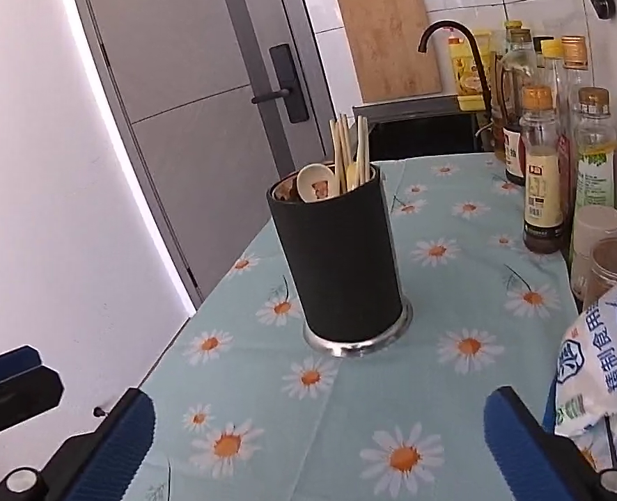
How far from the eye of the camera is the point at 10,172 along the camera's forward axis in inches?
49.31

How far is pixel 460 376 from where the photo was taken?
350 mm

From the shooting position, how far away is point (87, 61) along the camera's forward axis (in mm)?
1523

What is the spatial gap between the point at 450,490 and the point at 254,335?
28.8cm

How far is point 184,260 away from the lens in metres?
1.964

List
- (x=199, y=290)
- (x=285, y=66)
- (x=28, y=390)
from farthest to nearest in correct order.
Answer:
(x=199, y=290), (x=285, y=66), (x=28, y=390)

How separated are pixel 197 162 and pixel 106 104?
0.502m

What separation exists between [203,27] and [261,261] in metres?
1.130

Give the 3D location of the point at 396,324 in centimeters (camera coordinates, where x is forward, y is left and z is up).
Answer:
(42.4, -8.9, -7.5)

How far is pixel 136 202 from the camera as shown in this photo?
1827mm

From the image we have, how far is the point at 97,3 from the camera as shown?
1.376 m

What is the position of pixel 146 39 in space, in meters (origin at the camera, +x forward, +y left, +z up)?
(1.430, 0.625, 0.826)

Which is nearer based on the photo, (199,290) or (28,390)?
(28,390)

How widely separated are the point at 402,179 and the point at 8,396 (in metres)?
0.741

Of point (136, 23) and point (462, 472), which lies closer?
point (462, 472)

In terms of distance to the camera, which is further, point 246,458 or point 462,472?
point 246,458

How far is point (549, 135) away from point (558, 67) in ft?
0.374

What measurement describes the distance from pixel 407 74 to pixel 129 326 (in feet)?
4.946

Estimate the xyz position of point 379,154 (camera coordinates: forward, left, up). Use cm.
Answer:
(118.8, -20.0, 27.6)

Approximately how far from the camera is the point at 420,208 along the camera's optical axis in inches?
26.13

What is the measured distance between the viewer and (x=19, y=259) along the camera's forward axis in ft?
4.229

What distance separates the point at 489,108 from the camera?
106.0 cm

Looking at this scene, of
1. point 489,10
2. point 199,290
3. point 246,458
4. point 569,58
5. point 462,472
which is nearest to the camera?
point 462,472
